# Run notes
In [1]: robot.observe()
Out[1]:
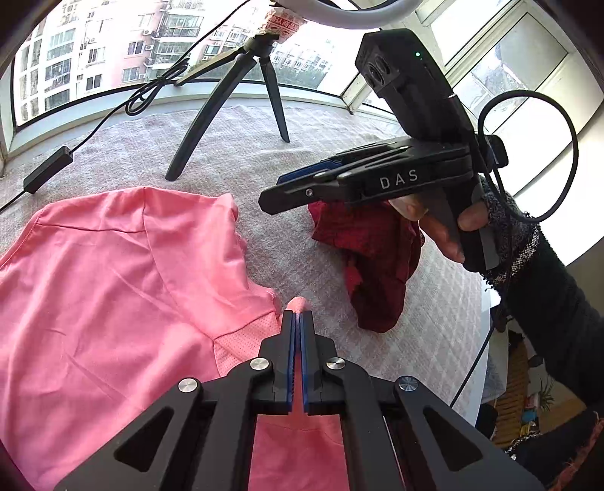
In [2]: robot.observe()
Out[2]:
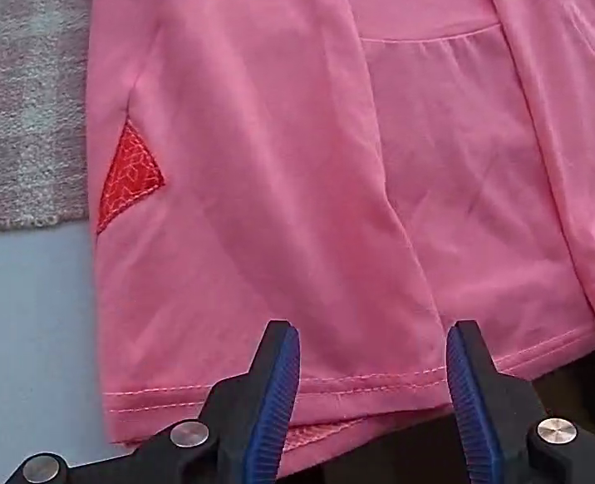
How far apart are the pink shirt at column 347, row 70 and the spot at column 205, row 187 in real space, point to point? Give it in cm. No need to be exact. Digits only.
6
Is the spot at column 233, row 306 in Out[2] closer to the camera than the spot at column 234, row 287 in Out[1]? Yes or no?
yes
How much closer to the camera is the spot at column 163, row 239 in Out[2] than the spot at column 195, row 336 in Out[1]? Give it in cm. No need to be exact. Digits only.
3
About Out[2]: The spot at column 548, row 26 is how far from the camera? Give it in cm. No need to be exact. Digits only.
19
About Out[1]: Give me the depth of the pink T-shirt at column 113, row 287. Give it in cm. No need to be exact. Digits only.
15
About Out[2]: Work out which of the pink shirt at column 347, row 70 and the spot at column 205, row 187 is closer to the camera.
spot at column 205, row 187
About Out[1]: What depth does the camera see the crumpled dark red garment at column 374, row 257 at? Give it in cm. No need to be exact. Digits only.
25
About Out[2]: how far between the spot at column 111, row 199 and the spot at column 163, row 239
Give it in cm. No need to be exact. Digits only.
2
